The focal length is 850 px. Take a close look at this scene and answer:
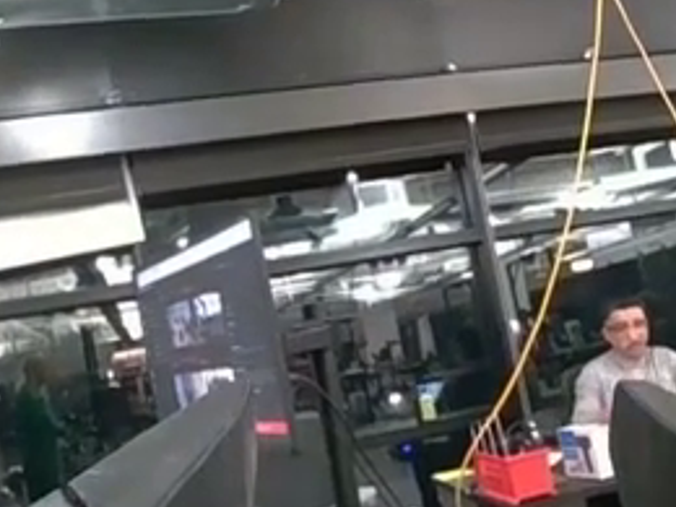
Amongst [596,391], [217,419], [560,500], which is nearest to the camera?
[217,419]

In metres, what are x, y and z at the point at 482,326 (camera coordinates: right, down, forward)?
(0.745, 0.374, 4.293)

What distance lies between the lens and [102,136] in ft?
12.550

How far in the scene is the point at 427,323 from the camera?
4.268m

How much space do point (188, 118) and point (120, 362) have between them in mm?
1160

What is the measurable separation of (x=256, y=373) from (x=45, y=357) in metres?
2.797

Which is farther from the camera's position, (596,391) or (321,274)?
(321,274)

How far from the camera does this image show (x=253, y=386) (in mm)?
1198

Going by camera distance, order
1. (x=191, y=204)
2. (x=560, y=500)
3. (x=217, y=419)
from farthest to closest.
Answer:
(x=191, y=204)
(x=560, y=500)
(x=217, y=419)

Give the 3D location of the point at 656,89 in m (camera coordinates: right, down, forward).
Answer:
(1.757, -0.901, 4.579)

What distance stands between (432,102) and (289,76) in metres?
0.735

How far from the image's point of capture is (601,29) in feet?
14.978

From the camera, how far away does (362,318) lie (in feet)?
13.903

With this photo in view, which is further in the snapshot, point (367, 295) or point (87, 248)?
point (367, 295)

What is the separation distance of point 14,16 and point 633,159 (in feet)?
10.456

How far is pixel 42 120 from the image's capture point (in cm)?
377.8

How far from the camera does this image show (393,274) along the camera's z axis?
4.297 meters

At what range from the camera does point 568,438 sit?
260.8 centimetres

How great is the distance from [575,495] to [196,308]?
1.552m

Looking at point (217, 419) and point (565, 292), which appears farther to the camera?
point (565, 292)

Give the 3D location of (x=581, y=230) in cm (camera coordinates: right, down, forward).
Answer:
(129.9, -12.4, 444.1)

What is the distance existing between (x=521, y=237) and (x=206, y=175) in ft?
5.396

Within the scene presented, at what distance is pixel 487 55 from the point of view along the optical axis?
4406mm
